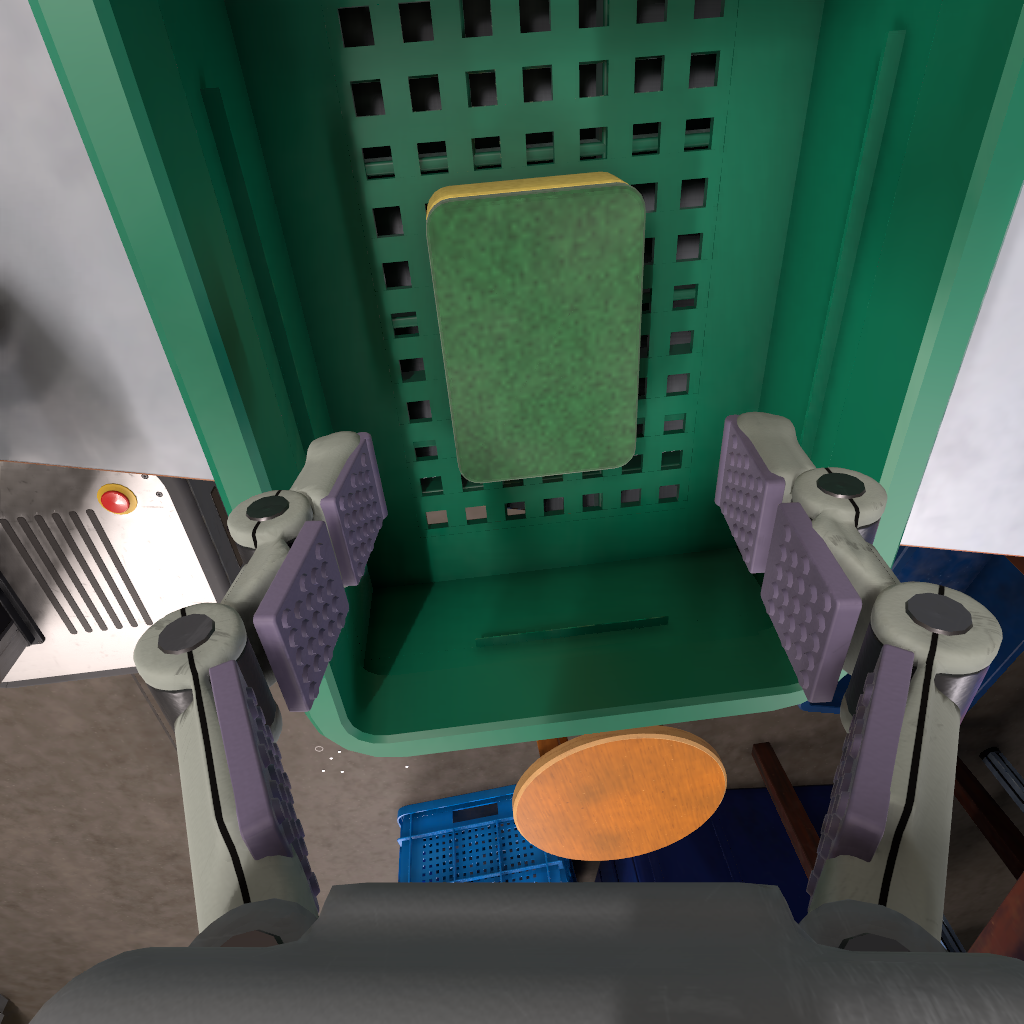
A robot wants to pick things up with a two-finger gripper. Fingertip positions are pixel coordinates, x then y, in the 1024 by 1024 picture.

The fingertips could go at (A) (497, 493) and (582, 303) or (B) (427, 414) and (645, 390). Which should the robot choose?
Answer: B

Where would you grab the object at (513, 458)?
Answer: [[410, 340], [654, 314]]

